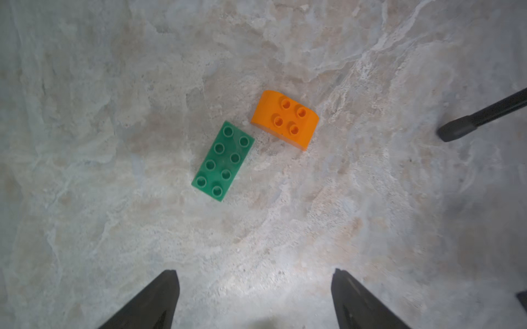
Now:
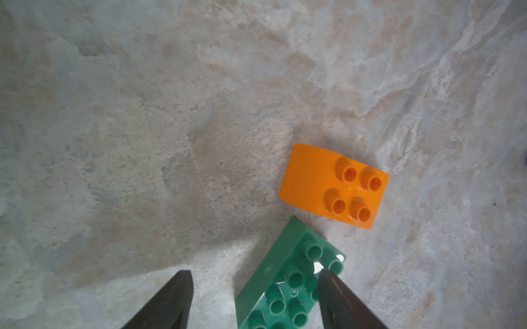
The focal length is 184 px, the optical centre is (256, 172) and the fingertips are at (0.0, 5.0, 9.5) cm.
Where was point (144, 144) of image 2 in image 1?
[179, 79]
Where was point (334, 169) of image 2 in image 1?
[278, 101]
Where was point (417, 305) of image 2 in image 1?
[347, 225]
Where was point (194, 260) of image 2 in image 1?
[196, 151]
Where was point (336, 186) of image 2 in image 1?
[278, 110]
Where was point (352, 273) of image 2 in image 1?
[296, 186]
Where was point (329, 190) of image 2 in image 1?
[274, 113]
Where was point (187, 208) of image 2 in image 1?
[197, 119]
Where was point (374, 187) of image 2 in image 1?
[301, 114]
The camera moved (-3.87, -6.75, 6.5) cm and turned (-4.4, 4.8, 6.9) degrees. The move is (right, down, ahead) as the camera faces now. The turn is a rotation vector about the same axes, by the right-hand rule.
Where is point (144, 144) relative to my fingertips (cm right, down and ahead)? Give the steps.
In image 1: (179, 79)
Lens distortion: small, but non-square pixels can throw off triangulation
Estimated depth ≈ 8.6 cm
Right of the camera = (x - centre x) · depth / focal length = (144 - 256) · 8.6 / 184 = -5.2 cm
Down from the camera = (y - centre y) · depth / focal length = (144 - 172) · 8.6 / 184 = -1.3 cm
From the fingertips = (right, down, depth) - fingertips = (-5.2, -1.3, 8.6) - (0.0, 5.0, 9.5) = (-5.2, -6.3, -0.9) cm
Would the fingertips close on that exact spot? no
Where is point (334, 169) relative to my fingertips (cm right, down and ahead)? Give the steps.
In image 1: (278, 101)
Lens distortion: small, but non-square pixels can throw off triangulation
Estimated depth ≈ 9.2 cm
Right of the camera = (x - centre x) · depth / focal length = (334 - 256) · 9.2 / 184 = 3.9 cm
Down from the camera = (y - centre y) · depth / focal length = (169 - 172) · 9.2 / 184 = -0.1 cm
From the fingertips = (right, down, depth) - fingertips = (3.9, -0.1, 9.2) - (0.0, 5.0, 9.5) = (3.9, -5.1, -0.3) cm
Would the fingertips close on that exact spot? no
